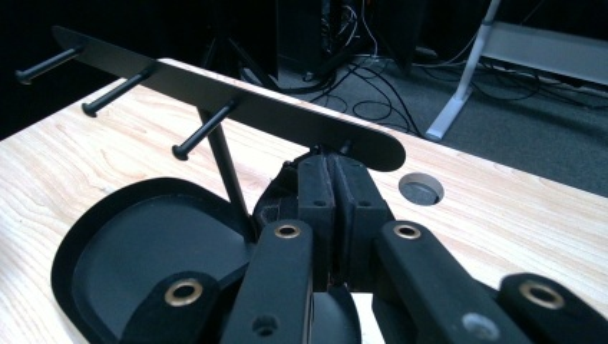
> Report the depth value at the surface at 492,125. No need to be exact.
about 55 inches
> What depth does the camera see the surface at 539,62 at? No need to be exact.
about 49 inches
> Camera-to-surface at 19,191 range? No need to be exact.
about 15 inches
